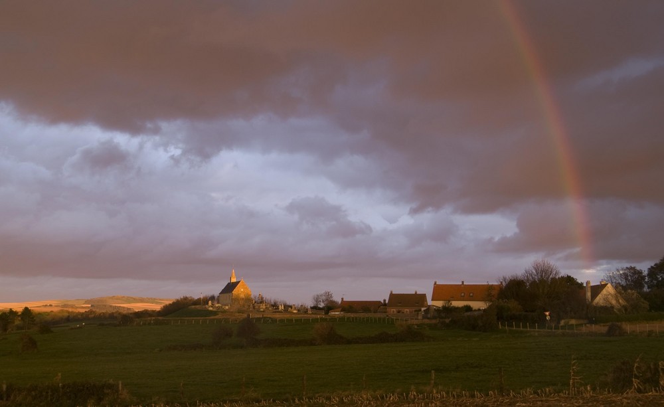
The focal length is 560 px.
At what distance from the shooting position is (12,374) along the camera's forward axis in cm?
4231

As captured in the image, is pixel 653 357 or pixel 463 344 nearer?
pixel 653 357

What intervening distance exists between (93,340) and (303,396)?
6390 centimetres

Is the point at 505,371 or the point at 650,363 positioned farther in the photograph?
the point at 505,371

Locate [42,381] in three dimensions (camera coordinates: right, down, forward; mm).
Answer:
(-18273, 11219, 35281)

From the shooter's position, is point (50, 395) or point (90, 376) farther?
point (90, 376)

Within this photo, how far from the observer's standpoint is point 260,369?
38.9 metres

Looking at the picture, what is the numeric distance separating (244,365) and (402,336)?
100 ft

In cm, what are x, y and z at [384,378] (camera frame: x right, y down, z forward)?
(297, 986, 3148)

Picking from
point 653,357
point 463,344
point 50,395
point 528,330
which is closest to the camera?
point 50,395

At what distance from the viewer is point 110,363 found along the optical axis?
50.3 meters

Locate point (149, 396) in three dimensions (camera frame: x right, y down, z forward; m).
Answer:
(-9.13, 9.65, 27.94)

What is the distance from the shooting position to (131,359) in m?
54.2

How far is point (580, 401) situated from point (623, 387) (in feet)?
16.7

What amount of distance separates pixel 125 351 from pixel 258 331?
15803mm

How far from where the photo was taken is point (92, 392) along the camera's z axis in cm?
2728

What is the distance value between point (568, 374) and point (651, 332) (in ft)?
97.1

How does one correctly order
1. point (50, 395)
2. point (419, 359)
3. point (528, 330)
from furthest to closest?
point (528, 330) → point (419, 359) → point (50, 395)

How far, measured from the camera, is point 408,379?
30.9 meters

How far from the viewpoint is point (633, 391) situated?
16.6m

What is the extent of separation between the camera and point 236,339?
71625 mm

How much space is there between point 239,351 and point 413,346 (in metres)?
18.9

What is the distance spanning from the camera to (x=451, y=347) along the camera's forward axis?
5019cm
